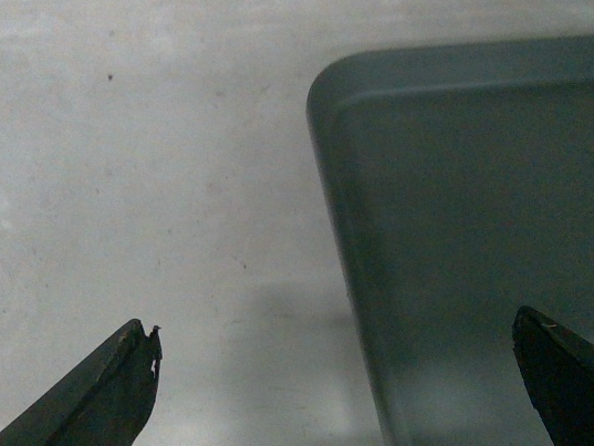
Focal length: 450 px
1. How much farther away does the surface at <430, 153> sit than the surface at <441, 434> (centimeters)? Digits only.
6.4
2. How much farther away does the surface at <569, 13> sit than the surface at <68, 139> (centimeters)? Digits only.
7.3
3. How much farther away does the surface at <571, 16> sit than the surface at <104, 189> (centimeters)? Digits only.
8.7
